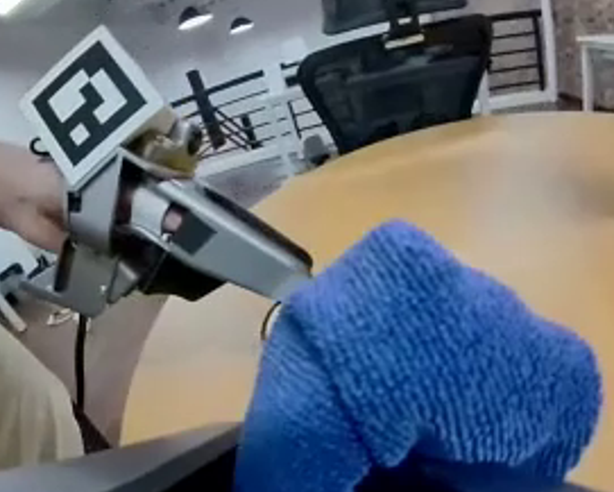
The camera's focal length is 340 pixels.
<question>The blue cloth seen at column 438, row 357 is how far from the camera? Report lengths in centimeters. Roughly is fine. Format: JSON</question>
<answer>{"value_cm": 7}</answer>
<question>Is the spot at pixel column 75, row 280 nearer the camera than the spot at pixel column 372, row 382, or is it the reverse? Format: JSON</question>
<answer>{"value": "spot at pixel column 372, row 382"}</answer>
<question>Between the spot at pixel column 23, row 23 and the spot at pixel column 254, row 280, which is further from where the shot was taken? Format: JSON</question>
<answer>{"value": "spot at pixel column 23, row 23"}</answer>
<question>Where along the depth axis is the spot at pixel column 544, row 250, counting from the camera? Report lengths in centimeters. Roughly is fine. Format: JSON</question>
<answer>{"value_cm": 31}</answer>
